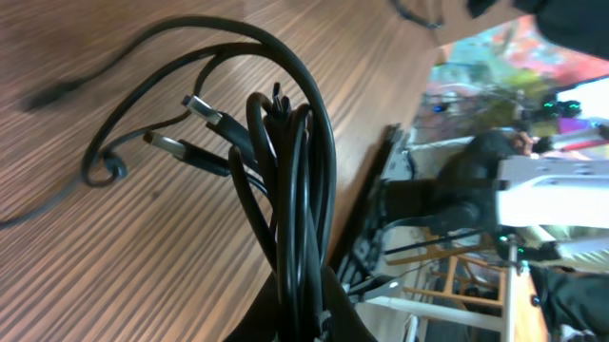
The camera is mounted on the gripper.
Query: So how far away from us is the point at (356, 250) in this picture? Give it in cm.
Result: 36.5
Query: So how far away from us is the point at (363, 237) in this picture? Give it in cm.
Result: 37.6
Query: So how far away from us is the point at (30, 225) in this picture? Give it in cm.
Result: 16.9
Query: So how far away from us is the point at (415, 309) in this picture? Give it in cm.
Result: 174.3
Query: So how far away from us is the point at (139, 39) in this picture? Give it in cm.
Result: 22.0
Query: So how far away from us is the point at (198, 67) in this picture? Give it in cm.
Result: 25.4
